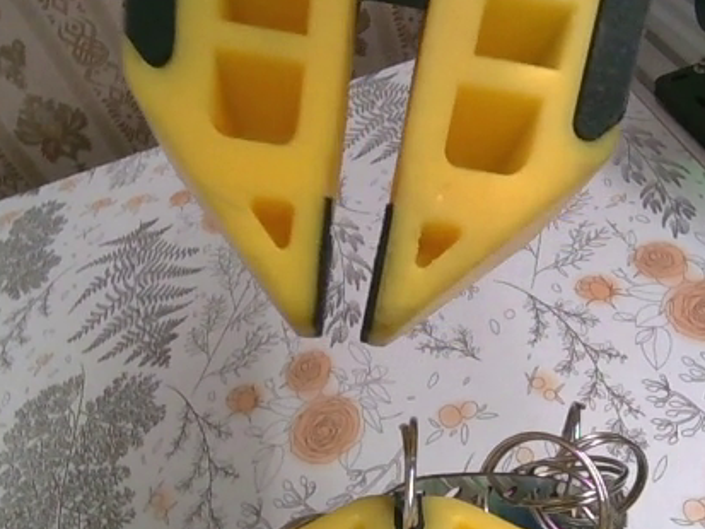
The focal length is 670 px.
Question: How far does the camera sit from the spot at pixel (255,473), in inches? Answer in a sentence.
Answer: The spot at pixel (255,473) sits 13.2 inches from the camera.

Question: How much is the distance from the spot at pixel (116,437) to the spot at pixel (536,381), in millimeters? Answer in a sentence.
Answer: The distance from the spot at pixel (116,437) to the spot at pixel (536,381) is 235 millimeters.

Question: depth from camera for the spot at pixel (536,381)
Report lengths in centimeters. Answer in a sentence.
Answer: The distance between the lens and the spot at pixel (536,381) is 32.3 centimeters.

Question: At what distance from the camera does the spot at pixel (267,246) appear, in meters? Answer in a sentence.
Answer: Measured from the camera, the spot at pixel (267,246) is 0.082 meters away.

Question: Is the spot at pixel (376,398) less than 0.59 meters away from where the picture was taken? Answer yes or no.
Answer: yes

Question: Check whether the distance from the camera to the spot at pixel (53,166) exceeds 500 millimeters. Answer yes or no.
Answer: yes

